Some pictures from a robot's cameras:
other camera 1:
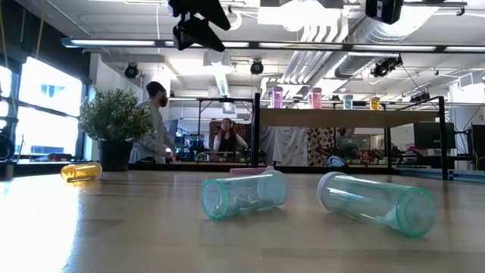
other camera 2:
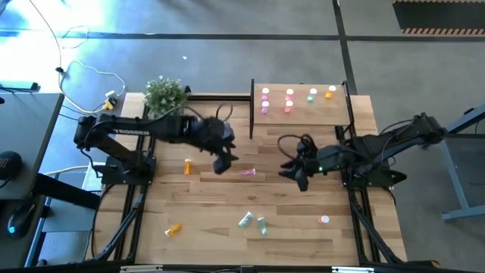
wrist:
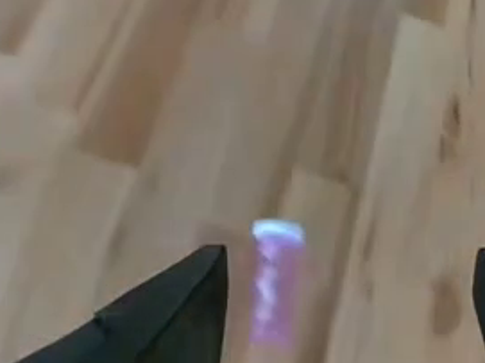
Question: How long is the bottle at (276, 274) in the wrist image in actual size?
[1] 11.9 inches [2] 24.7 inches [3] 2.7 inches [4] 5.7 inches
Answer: [3]

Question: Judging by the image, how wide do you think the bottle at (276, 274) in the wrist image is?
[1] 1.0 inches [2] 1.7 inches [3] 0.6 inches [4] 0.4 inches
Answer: [1]

